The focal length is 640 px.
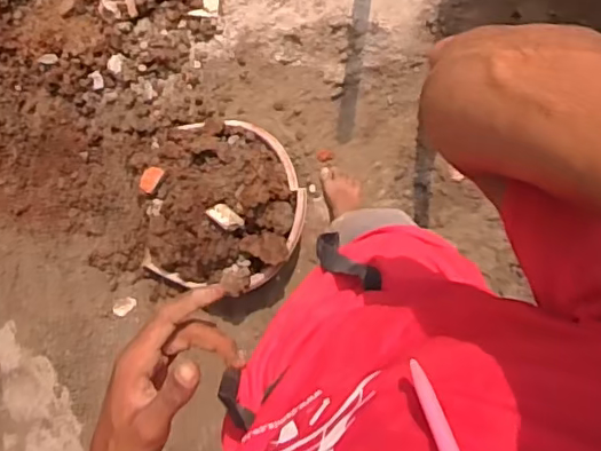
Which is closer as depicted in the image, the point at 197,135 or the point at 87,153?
the point at 197,135

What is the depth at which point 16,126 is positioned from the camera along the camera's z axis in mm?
1802

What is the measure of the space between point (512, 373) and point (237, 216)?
121.8 cm

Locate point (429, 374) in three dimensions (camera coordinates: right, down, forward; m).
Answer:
(0.065, 0.075, 0.324)

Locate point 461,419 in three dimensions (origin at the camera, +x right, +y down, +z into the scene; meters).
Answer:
(0.073, 0.088, 0.294)

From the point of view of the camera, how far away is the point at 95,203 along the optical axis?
5.780ft

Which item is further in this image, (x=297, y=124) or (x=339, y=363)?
(x=297, y=124)

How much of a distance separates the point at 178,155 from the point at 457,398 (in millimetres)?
1362

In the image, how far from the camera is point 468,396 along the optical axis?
30.2 cm

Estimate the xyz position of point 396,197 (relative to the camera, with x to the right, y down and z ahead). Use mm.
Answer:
(245, -72, 1650)

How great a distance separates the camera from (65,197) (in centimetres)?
180.4

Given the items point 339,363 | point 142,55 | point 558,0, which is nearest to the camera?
point 339,363

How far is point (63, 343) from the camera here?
170.1 centimetres

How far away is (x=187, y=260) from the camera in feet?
5.232

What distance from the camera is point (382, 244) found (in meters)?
0.676

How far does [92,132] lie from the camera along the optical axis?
176.3 cm

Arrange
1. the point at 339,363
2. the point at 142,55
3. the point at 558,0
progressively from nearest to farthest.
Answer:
1. the point at 339,363
2. the point at 558,0
3. the point at 142,55

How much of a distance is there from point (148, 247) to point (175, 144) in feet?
0.905

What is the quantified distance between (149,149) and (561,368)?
1.444 metres

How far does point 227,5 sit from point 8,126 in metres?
0.736

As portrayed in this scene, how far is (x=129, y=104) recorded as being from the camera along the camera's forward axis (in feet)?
5.378

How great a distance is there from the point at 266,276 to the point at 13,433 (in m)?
0.849

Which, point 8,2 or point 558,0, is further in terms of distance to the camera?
point 8,2
